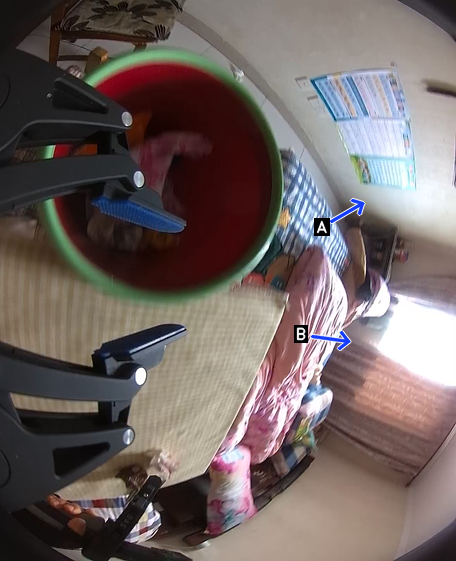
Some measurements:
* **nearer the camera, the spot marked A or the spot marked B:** The spot marked A.
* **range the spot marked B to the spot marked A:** 1692 millimetres.
